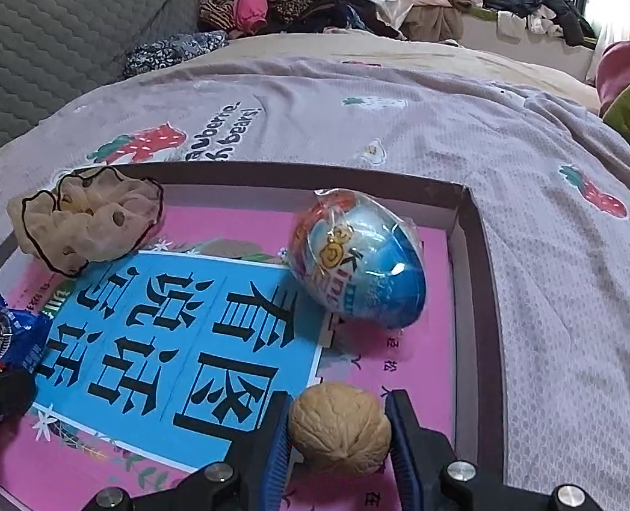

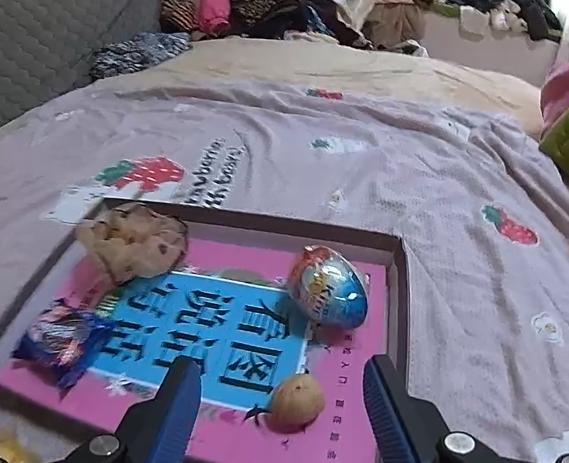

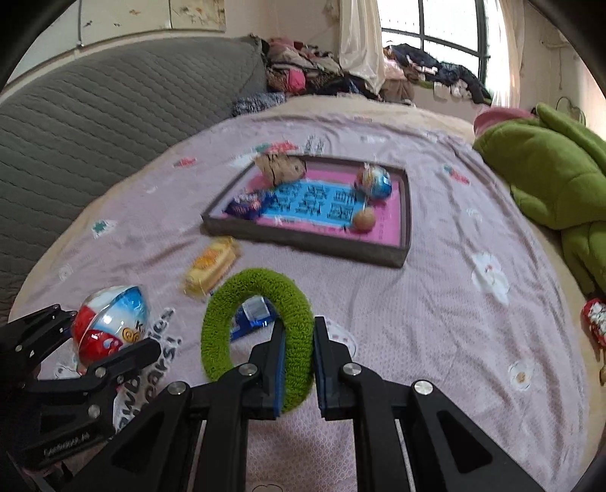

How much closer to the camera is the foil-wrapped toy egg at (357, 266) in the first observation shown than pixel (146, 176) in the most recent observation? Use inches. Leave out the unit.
16.0
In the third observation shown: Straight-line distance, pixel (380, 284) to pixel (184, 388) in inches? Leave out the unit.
9.3
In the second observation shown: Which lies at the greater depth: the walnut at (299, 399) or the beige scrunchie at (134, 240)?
beige scrunchie
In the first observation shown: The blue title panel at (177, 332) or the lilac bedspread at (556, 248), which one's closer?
blue title panel
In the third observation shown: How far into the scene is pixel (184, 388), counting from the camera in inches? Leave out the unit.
2.5
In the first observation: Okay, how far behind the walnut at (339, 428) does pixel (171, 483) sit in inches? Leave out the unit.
0.9
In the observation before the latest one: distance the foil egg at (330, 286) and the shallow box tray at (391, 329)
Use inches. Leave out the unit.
2.6
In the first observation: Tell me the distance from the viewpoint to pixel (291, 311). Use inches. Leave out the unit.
6.9
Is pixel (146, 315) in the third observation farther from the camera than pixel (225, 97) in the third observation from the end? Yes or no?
no
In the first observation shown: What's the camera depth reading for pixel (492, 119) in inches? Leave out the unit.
14.8
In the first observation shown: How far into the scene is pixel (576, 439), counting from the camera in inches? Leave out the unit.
4.5
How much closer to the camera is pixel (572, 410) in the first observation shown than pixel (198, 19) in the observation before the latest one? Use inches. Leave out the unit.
53.5
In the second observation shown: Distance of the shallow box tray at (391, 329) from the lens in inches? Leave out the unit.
11.8
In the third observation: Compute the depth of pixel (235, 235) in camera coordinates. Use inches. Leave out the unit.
13.0
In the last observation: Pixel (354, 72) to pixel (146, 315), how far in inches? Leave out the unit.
94.0
